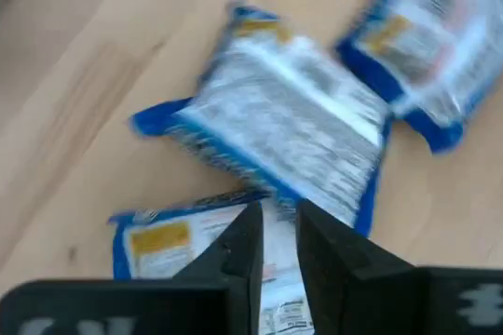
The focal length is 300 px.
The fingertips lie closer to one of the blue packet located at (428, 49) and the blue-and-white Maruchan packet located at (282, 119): the blue-and-white Maruchan packet.
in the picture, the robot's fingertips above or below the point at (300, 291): Above.
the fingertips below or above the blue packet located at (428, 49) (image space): Below.
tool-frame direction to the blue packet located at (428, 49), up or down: Up.
